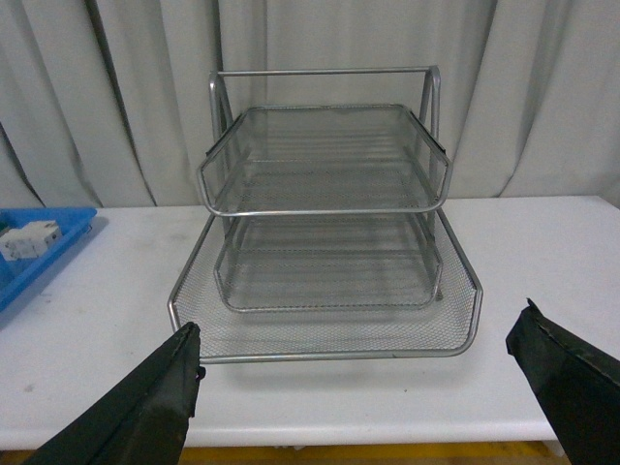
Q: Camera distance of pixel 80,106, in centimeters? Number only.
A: 62.4
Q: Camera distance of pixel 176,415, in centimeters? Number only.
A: 8.5
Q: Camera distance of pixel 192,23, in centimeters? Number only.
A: 56.0
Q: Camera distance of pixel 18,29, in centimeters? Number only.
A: 56.0
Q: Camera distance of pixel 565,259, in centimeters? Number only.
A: 57.2
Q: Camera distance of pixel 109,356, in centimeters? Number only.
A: 43.7
